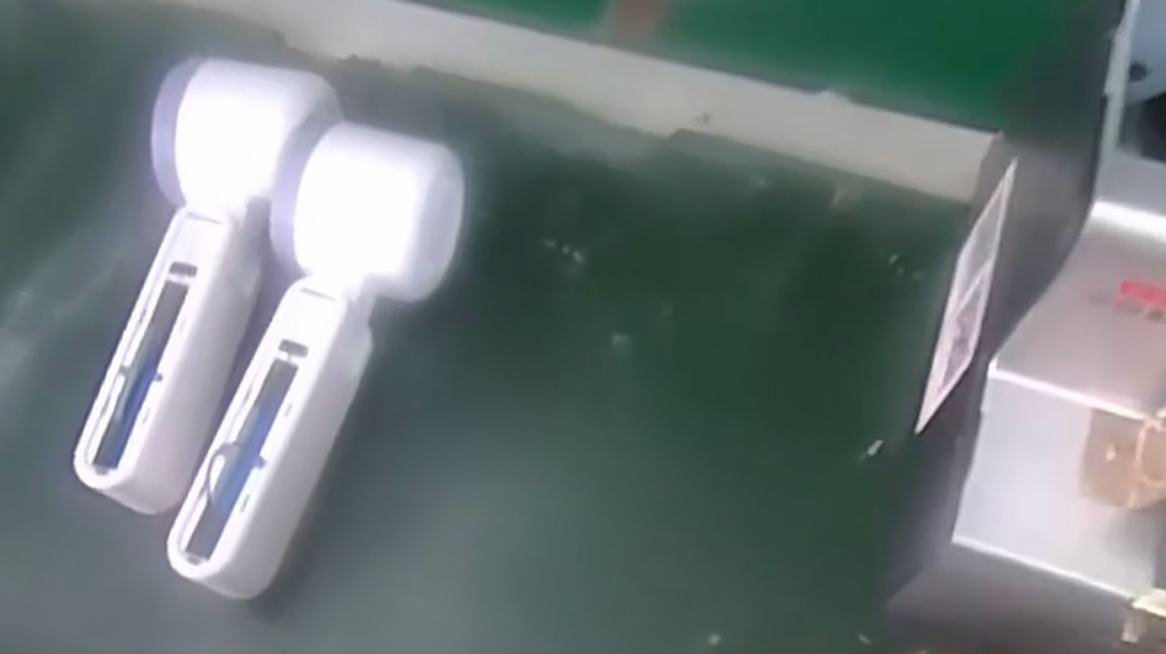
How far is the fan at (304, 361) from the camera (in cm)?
34.4
